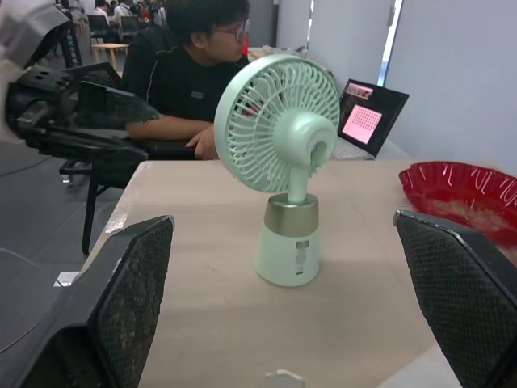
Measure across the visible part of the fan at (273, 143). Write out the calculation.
Physical size ≈ 24.1 cm
Edges: (257, 271), (285, 55)
Apparent size = √((285 − 257)² + (271 − 55)²) = 218 px
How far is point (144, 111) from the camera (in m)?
0.32
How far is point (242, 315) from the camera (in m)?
0.33
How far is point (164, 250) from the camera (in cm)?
9.2
